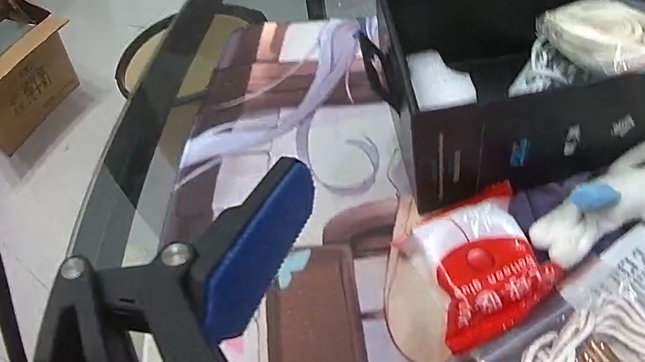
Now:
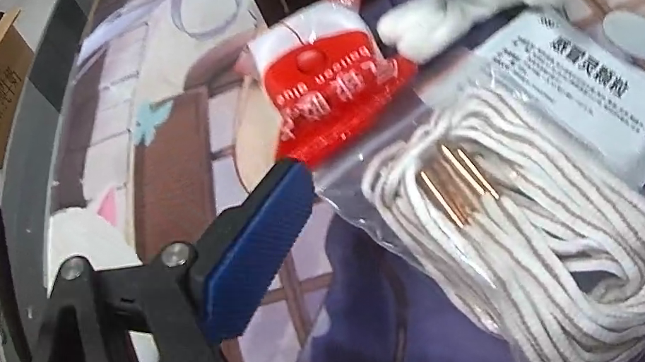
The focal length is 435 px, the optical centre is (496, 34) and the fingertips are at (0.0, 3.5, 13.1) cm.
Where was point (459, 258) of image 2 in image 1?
out of view
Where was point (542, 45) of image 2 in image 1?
out of view
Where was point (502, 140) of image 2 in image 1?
[632, 336]
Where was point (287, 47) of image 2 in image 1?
[456, 242]
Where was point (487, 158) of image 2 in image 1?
[619, 349]
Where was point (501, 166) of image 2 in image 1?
[629, 355]
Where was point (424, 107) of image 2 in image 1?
[567, 305]
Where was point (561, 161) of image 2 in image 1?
out of view
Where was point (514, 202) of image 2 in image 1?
out of view
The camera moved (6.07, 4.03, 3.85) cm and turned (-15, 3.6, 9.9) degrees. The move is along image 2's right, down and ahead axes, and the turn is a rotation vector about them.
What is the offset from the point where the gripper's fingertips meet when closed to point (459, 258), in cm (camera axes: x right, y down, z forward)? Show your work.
Match in image 1: out of view, so can't triangulate
Depth ≈ 10.2 cm
Right of the camera ≈ -1.0 cm
Down from the camera ≈ 5.8 cm
Offset = (right, down, depth) - fingertips = (-1.0, 5.8, 10.2) - (0.0, 3.5, 13.1) = (-1.0, 2.3, -2.9) cm
Would the fingertips close on that exact spot? maybe
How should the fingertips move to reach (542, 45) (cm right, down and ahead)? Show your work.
Match in image 1: out of view, so can't triangulate
Depth ≈ 17.0 cm
Right of the camera = (x - centre x) · depth / focal length = (542 - 496) · 17.0 / 435 = 1.8 cm
Down from the camera = (y - centre y) · depth / focal length = (45 - 34) · 17.0 / 435 = 0.4 cm
Offset = (right, down, depth) - fingertips = (1.8, 0.4, 17.0) - (0.0, 3.5, 13.1) = (1.8, -3.1, 3.9) cm
Would the fingertips close on that exact spot? no
